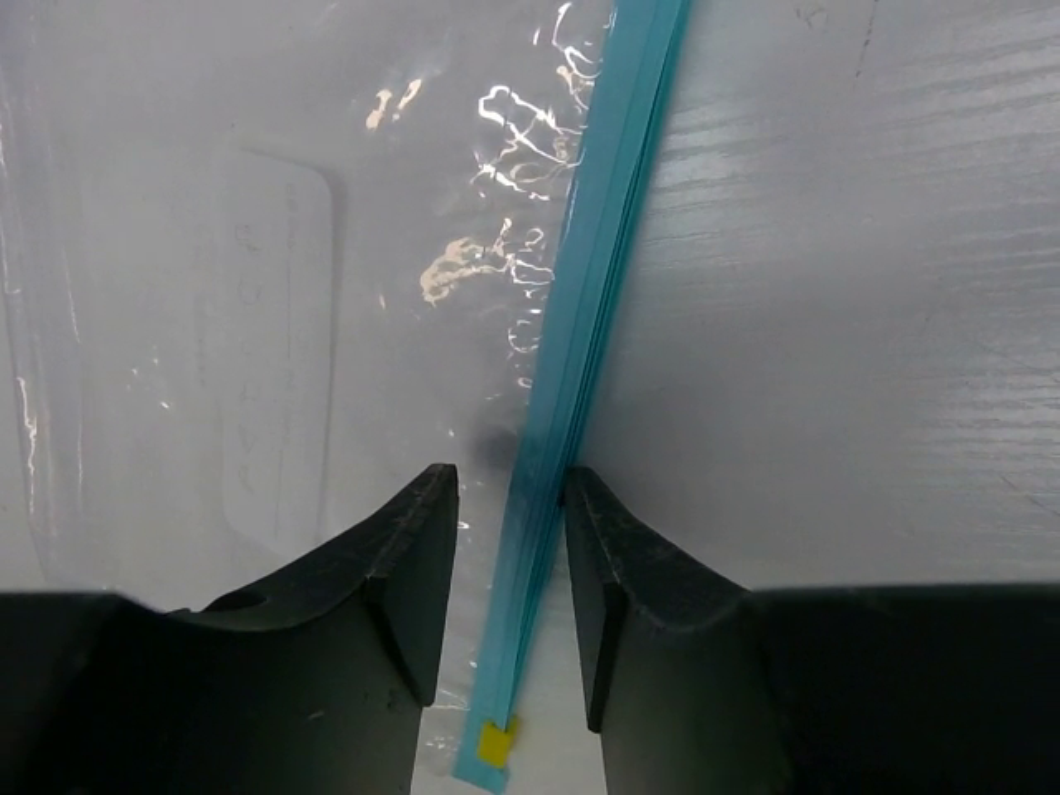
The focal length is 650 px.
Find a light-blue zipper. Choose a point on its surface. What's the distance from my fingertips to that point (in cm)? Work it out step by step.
Where the fingertips would meet: pixel (509, 477), depth ≈ 14.9 cm
Light-blue zipper: pixel (631, 90), depth ≈ 11.6 cm
Forward = object depth - fingertip depth = 11.6 - 14.9 = -3.3 cm
Right of the fingertips ≈ 2.3 cm
Down from the fingertips ≈ -7.3 cm
Distance = √(forward² + right² + down²) = √((-3.3)² + 2.3² + (-7.3)²) = 8.3 cm
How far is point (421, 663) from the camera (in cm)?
12.5
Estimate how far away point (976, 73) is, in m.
0.098
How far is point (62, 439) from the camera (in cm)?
21.6
